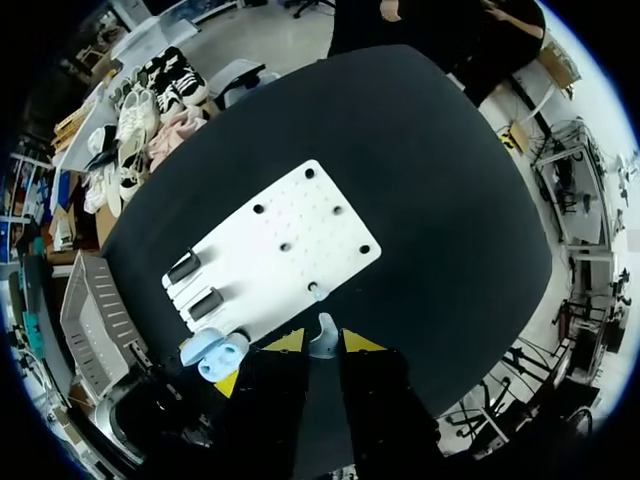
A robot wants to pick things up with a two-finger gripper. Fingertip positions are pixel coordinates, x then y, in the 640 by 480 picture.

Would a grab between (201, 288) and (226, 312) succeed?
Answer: Yes

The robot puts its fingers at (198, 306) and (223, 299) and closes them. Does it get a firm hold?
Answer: No

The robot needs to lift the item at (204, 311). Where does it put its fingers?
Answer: [[201, 290], [219, 315]]

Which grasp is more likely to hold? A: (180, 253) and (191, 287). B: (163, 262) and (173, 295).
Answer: A

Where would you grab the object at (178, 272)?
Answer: [[182, 255], [196, 279]]

